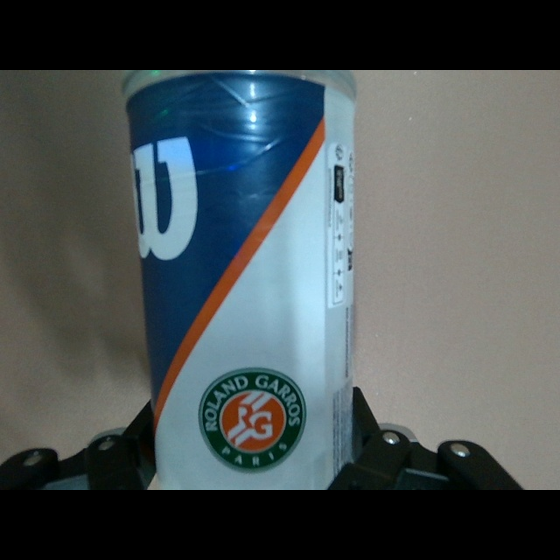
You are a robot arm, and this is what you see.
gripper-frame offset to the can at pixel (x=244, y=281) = Left: 0.1 cm, then up: 6.7 cm, then back: 5.8 cm.
